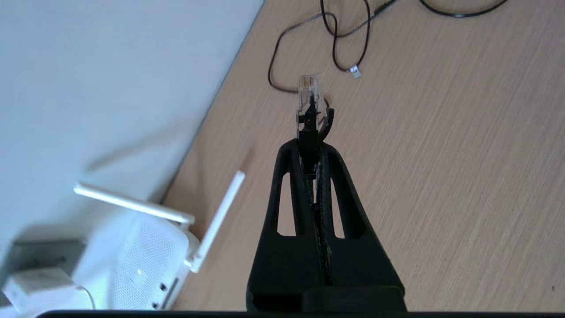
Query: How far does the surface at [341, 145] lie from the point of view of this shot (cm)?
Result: About 40.2 cm.
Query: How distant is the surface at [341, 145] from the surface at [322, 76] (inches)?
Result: roughly 4.6 in
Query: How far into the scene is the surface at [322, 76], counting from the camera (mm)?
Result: The camera is 443 mm from the surface at [322, 76].
